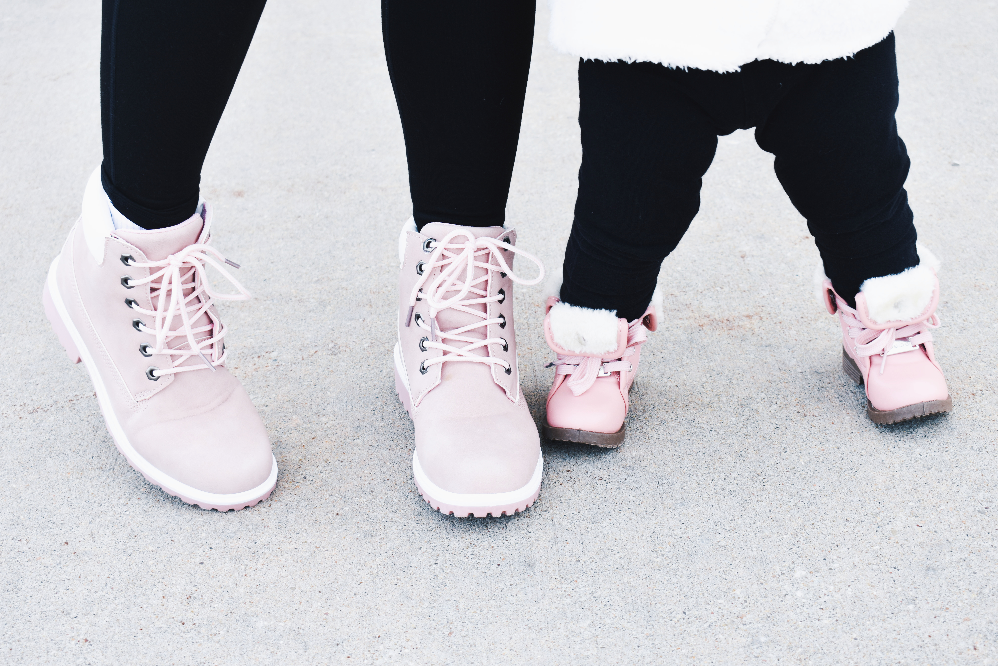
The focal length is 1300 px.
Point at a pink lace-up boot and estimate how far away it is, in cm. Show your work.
Location: (159, 355)
Edges: (87, 185), (233, 508)
Apparent size = √((233 - 87)² + (508 - 185)²) = 354 px
Real size ≈ 27.9 cm
Distance from the camera = focal length × real size / apparent size = 1300 × 27.9 / 354 = 102.5 cm
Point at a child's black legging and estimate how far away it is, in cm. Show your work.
Location: (681, 148)
Edges: (579, 187), (902, 145)
Apparent size = √((902 - 579)² + (187 - 145)²) = 326 px
Real size ≈ 25.0 cm
Distance from the camera = focal length × real size / apparent size = 1300 × 25.0 / 326 = 99.7 cm
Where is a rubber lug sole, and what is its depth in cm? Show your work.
Location: (457, 505)
Edges: (393, 363), (497, 517)
Apparent size = √((497 - 393)² + (517 - 363)²) = 186 px
Real size ≈ 14.2 cm
Distance from the camera = focal length × real size / apparent size = 1300 × 14.2 / 186 = 99.2 cm
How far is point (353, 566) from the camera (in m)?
0.97
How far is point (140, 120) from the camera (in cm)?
93.1
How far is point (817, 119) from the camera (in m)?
0.98
